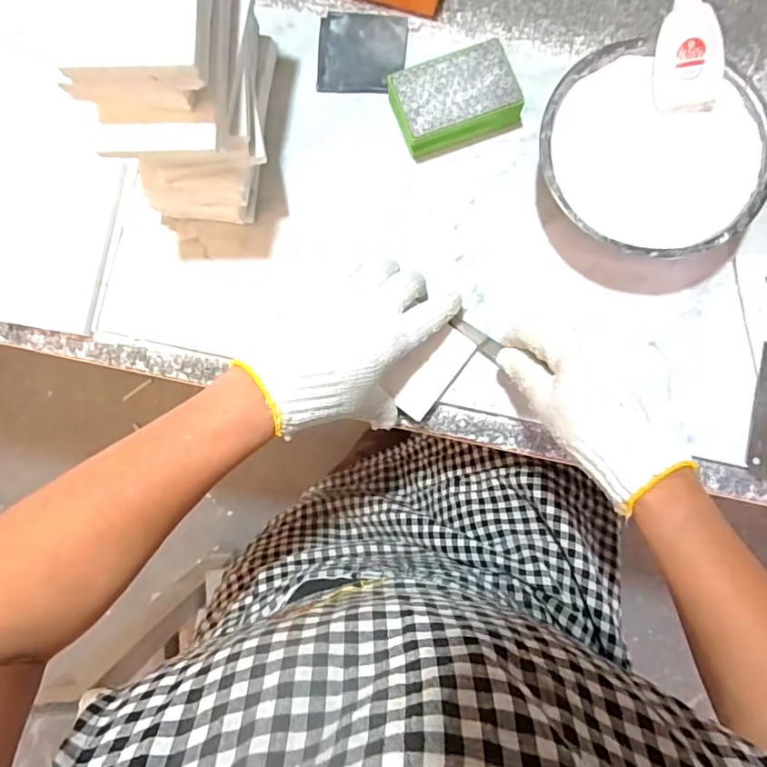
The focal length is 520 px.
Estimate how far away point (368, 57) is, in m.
0.440
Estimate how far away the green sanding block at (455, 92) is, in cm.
42.4
